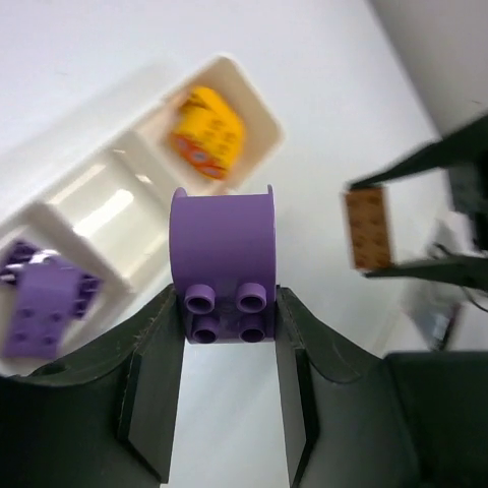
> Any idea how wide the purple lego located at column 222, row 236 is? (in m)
Approximately 0.033 metres
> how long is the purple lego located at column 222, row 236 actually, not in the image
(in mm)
Approximately 51 millimetres
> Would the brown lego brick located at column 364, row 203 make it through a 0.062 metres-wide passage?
Yep
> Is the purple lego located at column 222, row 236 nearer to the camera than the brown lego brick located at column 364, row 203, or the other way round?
The purple lego
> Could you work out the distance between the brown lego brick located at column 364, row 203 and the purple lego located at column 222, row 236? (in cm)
Approximately 20.5 centimetres
